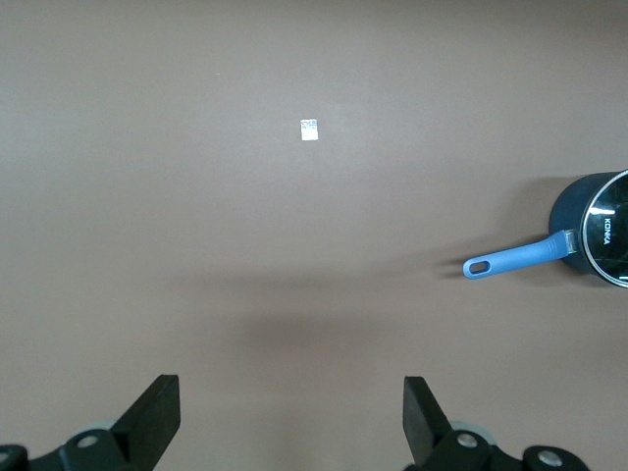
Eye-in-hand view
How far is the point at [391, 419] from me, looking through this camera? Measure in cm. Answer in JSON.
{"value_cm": 63.9}

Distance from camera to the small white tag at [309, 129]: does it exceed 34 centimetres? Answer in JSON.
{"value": true}

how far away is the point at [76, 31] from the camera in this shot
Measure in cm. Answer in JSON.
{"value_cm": 56.4}

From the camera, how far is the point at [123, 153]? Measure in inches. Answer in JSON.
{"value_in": 23.1}

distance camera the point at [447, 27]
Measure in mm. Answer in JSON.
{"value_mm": 565}

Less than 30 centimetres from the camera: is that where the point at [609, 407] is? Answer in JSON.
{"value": false}

